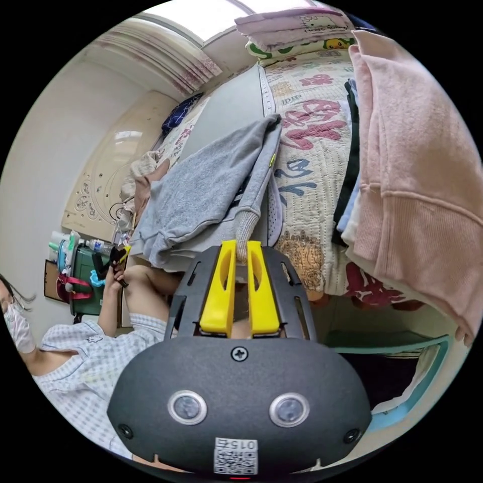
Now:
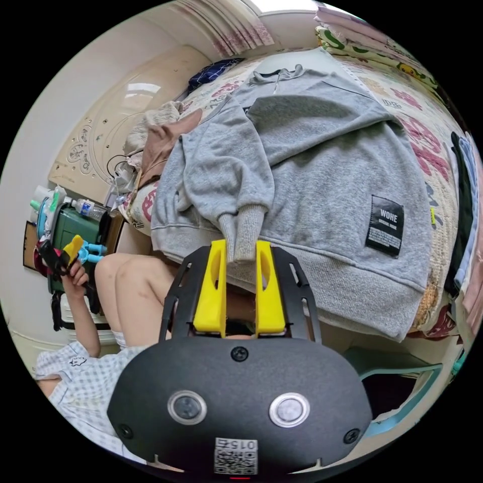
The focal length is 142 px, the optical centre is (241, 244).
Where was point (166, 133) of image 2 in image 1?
[147, 182]
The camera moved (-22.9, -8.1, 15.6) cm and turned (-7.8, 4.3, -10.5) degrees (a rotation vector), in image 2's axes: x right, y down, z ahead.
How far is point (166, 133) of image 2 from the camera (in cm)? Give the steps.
Same point in image 1: (147, 182)
Lens distortion: too large to triangulate
Estimated depth ≈ 55.8 cm
